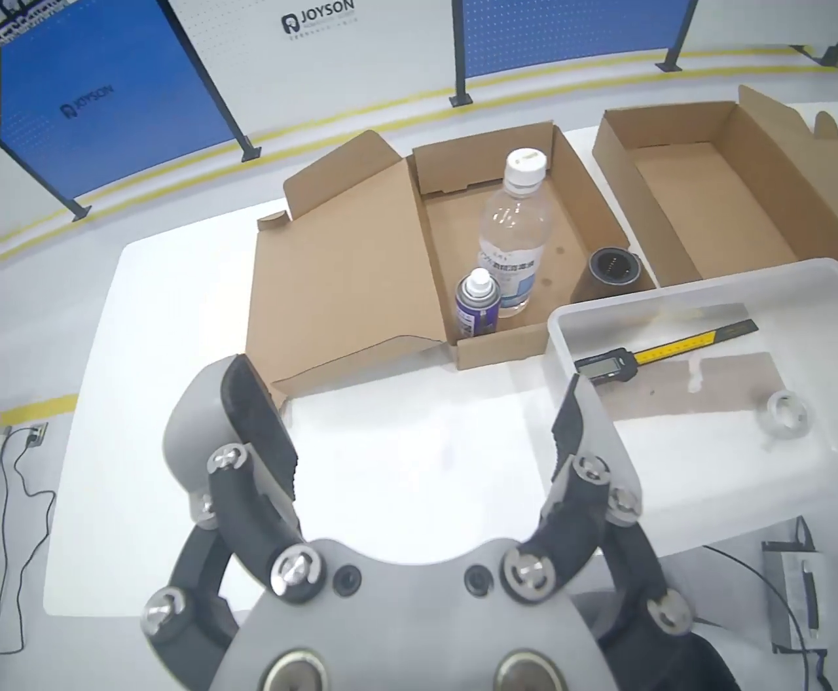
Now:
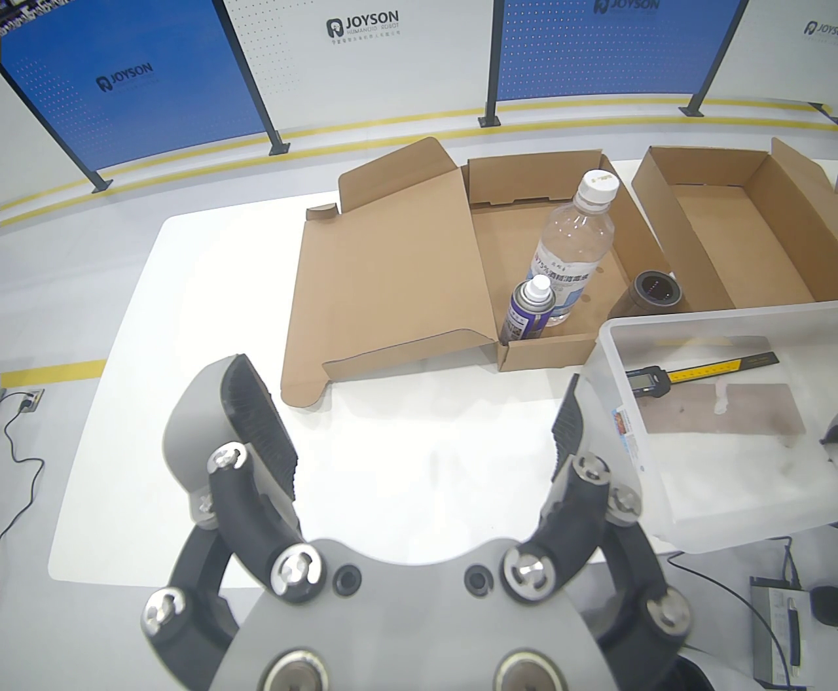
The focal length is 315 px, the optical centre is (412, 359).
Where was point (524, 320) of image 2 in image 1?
[470, 317]
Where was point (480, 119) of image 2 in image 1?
[452, 99]
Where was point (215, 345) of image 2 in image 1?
[176, 371]
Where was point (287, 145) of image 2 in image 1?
[258, 149]
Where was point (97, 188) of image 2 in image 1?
[77, 216]
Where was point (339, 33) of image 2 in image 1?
[295, 28]
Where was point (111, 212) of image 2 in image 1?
[93, 239]
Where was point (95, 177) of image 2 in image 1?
[74, 205]
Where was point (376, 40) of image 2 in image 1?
[334, 30]
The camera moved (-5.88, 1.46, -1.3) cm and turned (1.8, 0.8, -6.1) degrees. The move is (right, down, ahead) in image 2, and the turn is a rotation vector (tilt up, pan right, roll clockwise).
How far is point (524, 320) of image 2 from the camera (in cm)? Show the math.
Same point in image 1: (470, 317)
Lens distortion: small
Corrected for the turn = (470, 317) rotated by (-1.8, -0.8, 6.1) degrees = (469, 333)
Shift in x = 469 - 524 = -55 px
Pixels from centre = 469 - 412 = 57 px
Depth = (focal length × move right - pixels from centre × move ahead) / shift = (315 × (-5.88) - 57 × (-1.3)) / (-55) = (-1852.2 - (-74.1)) / (-55) = -1778.1 / (-55) = 32.3 cm
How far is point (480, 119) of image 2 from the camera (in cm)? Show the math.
Same point in image 1: (452, 99)
Lens distortion: too large to triangulate
Estimated depth ≈ 209.5 cm
